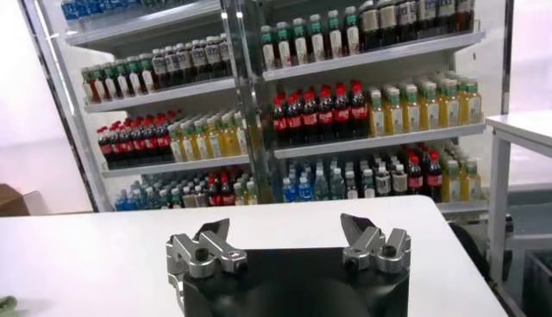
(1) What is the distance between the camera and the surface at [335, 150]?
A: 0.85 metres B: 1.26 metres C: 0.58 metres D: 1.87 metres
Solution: B: 1.26 metres
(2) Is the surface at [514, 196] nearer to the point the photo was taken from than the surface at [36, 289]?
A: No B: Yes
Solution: A: No
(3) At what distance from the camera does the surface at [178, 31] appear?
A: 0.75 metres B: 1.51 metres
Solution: B: 1.51 metres
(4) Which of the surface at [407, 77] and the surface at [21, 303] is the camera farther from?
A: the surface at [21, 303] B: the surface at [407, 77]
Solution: B: the surface at [407, 77]
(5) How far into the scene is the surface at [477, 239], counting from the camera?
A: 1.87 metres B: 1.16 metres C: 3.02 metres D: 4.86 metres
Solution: B: 1.16 metres
